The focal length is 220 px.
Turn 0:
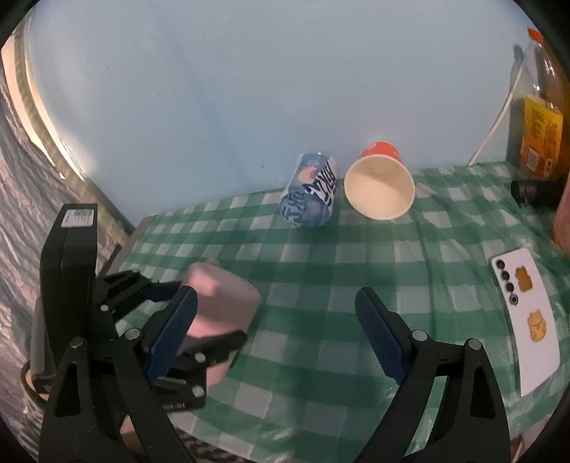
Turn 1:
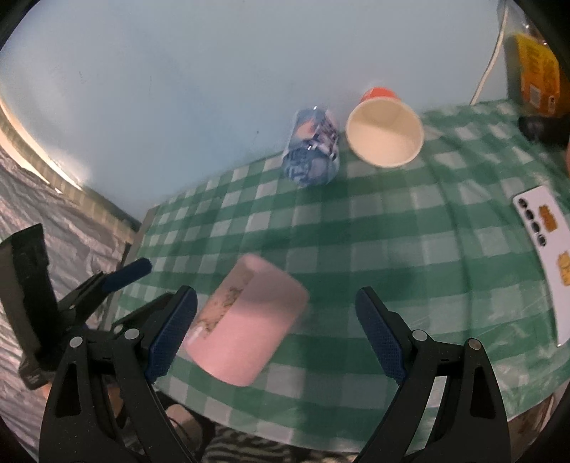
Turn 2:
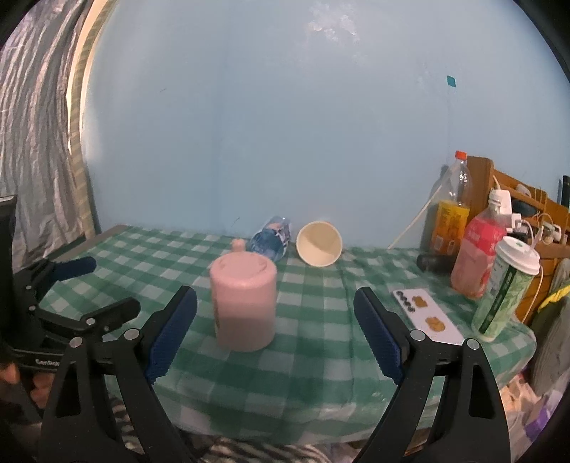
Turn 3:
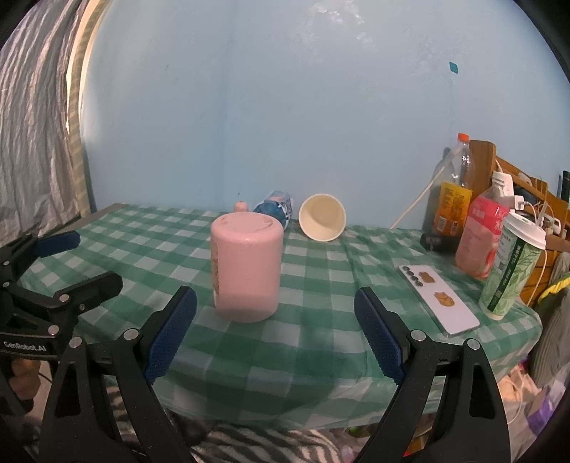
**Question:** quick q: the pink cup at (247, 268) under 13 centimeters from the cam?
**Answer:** No

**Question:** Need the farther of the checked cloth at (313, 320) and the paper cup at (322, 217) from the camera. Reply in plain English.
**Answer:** Probably the paper cup.

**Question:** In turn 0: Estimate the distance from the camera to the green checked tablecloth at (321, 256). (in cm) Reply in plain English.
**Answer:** Close to 25.7 centimeters.

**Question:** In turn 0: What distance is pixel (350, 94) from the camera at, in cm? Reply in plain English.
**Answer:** 25.0 centimeters.

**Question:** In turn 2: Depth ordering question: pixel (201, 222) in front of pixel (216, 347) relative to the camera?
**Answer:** No

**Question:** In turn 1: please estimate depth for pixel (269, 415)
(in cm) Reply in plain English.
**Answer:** Close to 14.5 centimeters.

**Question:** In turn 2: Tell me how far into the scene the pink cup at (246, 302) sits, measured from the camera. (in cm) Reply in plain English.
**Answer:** Roughly 19.4 centimeters.

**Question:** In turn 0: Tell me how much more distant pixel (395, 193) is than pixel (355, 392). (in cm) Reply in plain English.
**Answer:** It's 12.1 centimeters farther away.

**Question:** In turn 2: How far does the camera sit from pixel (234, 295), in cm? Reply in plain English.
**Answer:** It's 19.1 centimeters away.

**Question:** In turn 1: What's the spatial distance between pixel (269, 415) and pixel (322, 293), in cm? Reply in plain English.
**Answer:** Straight line: 12.9 centimeters.

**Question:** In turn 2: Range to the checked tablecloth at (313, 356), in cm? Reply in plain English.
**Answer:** 21.2 centimeters or so.

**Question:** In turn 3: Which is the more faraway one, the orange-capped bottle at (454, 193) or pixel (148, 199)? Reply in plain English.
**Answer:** The more distant is pixel (148, 199).

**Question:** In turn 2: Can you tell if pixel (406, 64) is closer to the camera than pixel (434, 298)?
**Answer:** No

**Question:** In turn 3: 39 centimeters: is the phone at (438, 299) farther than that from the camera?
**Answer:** No

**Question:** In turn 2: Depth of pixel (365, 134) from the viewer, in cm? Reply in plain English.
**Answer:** About 42.5 centimeters from the camera.

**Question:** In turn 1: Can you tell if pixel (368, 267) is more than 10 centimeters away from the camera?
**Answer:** Yes

